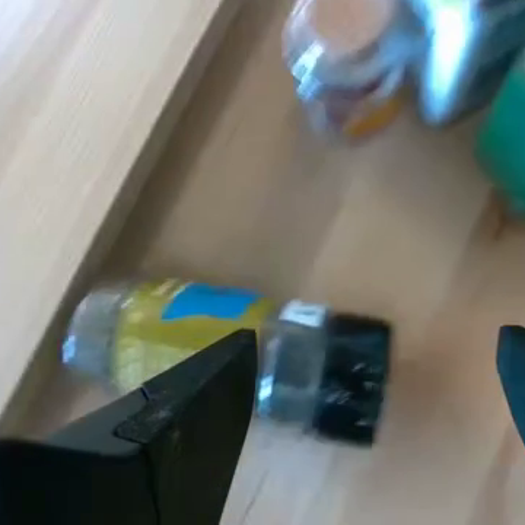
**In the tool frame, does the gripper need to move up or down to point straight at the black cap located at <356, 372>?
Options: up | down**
down

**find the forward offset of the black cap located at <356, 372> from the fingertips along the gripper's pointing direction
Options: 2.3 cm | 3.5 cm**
2.3 cm

